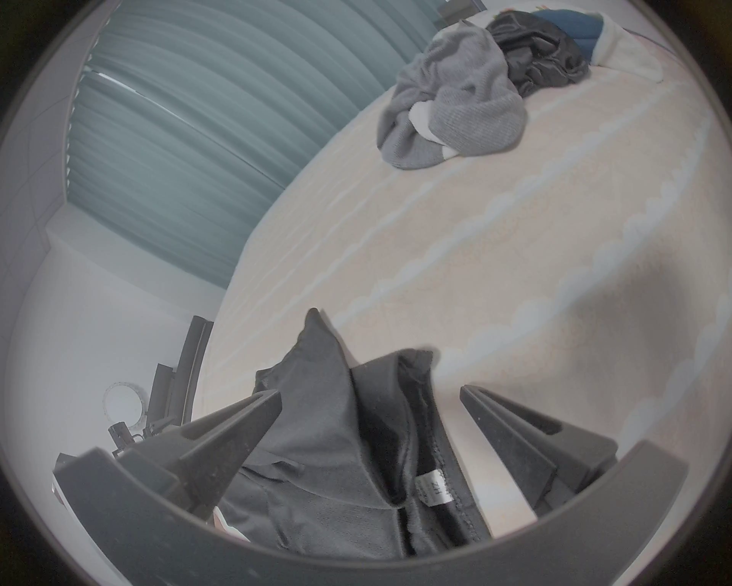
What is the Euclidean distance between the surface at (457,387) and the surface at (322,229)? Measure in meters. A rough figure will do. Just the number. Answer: 0.30
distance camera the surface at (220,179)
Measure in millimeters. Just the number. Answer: 1208
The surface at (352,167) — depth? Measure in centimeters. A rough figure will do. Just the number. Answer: 36
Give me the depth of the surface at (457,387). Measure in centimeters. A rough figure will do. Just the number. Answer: 10
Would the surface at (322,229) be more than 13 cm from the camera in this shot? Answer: yep
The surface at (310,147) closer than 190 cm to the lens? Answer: yep
